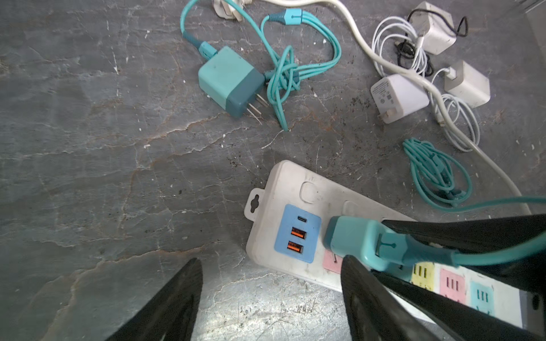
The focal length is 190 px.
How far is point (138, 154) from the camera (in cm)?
15.4
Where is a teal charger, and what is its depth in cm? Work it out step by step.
Location: (228, 80)
Opposite edges: (206, 62), (252, 99)
Size in pixels = √((252 - 206)² + (99 - 62)²) = 59 px
True size ≈ 4.8 cm
Distance from the camera = focal length × true size / size in pixels = 190 × 4.8 / 59 = 15.5 cm
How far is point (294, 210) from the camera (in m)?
0.151
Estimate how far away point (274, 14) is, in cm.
22.0
